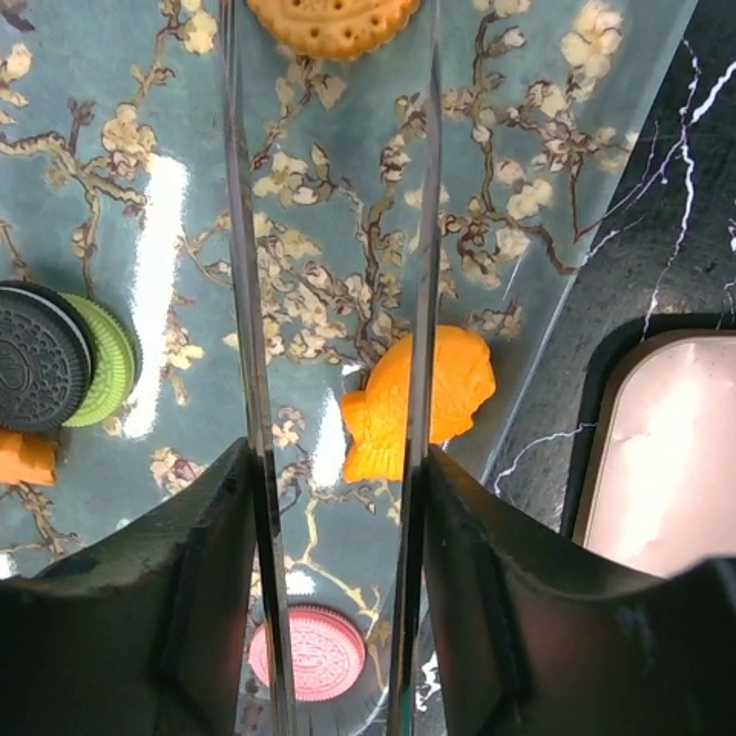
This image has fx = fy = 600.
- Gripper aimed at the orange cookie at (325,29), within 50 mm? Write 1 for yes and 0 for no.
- 0
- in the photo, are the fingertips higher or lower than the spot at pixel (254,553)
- Higher.
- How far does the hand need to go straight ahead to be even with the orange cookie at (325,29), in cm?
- 8 cm.
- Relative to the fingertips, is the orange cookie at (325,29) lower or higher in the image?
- Higher.
